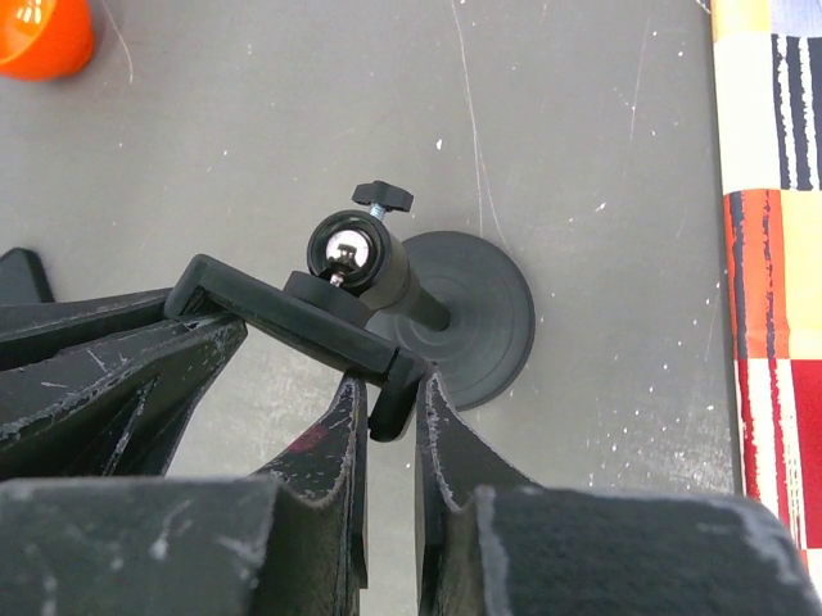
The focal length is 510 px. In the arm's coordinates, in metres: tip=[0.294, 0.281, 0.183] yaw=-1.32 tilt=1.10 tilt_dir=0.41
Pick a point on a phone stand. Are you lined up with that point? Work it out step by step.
Phone stand: at (385, 289)
Spot straight below the gripper: (477, 399)
Offset right in the image ≈ -0.005 m
Offset up in the image ≈ 0.028 m
Image right, in the arm's axes = (cos(yaw), sin(yaw)) = (cos(-1.32), sin(-1.32)) = (0.248, -0.969)
Image up, in the arm's axes = (-sin(yaw), cos(yaw)) = (0.969, 0.248)
Move = offset right × image right + offset up × image up = -0.005 × (0.248, -0.969) + 0.028 × (0.969, 0.248) = (0.026, 0.012) m
New position = tip + move = (0.294, 0.281) + (0.026, 0.012) = (0.320, 0.293) m
Length of the move = √(0.026² + 0.012²) = 0.029 m
Lined up (within 0.02 m)? 0.029 ≥ 0.02, so no
